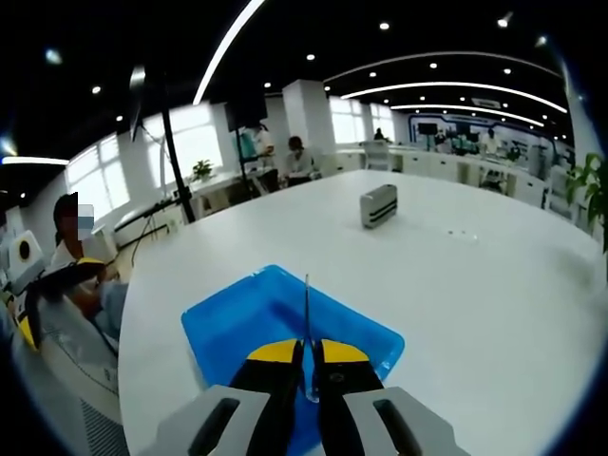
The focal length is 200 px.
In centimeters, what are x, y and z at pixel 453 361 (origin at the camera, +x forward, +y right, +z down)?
(12.5, 13.7, 11.0)

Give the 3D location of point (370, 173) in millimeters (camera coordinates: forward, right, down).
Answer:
(963, 334, -366)

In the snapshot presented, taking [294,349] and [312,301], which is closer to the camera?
[294,349]

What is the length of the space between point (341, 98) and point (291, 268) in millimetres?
6171

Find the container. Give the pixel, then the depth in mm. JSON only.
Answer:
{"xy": [238, 313], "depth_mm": 206}

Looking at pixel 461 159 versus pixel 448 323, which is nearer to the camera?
pixel 448 323

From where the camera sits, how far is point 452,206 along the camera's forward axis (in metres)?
0.445

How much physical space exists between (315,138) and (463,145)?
12.103 ft

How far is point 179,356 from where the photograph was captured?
0.171 meters

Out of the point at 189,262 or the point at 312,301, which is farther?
the point at 189,262

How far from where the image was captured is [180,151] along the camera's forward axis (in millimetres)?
3209

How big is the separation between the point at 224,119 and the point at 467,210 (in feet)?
15.370

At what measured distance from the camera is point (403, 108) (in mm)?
5091

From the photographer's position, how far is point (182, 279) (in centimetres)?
31.6

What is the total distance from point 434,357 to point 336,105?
6078 mm

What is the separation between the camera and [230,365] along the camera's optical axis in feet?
0.518

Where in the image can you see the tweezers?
(306,313)

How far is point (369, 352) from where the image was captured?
0.140 m

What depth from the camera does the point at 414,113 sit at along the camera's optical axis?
16.009 feet
